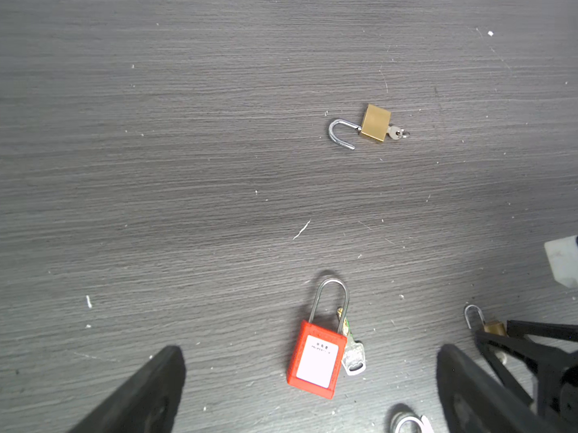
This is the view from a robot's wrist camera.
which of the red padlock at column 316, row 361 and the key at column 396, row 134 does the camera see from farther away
The key, I'd say.
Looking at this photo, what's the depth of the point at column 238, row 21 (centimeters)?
31.0 cm from the camera.
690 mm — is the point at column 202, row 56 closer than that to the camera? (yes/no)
Yes
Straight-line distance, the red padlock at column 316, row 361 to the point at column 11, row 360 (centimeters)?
Roughly 23.6 cm in a straight line.
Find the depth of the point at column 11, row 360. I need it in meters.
The camera is 0.227 m from the point at column 11, row 360.
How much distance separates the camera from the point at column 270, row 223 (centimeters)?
I'd say 26.3 cm.
